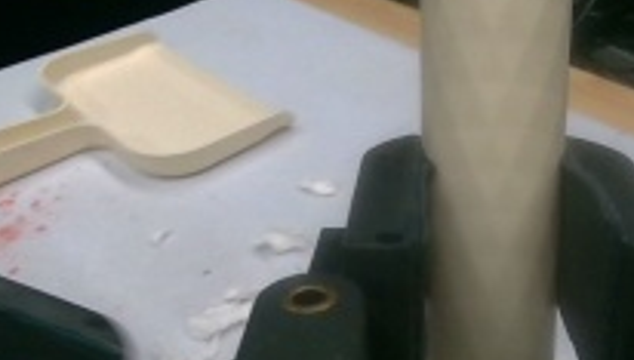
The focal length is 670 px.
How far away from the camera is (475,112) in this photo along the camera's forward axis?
0.09m

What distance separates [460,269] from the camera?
0.09 m

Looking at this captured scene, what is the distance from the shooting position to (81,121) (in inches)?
17.53

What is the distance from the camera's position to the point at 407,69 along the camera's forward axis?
528mm

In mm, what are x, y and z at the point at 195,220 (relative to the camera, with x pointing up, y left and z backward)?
(-23, 66, -395)

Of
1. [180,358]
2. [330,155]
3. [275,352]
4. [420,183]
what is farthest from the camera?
[330,155]

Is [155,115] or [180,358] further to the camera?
[155,115]

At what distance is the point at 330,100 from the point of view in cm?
49.3

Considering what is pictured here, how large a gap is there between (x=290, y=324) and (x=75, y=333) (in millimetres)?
105

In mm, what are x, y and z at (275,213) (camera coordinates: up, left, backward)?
(-19, 22, -395)

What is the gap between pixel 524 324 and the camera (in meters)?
0.09

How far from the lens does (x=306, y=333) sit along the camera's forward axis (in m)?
0.07

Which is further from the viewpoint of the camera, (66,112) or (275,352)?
(66,112)

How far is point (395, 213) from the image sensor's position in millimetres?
81

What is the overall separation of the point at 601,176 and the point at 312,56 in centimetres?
47.7

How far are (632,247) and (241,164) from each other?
14.82 inches

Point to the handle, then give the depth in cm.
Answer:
[500,115], 8.8 cm

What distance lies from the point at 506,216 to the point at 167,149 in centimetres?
37.9
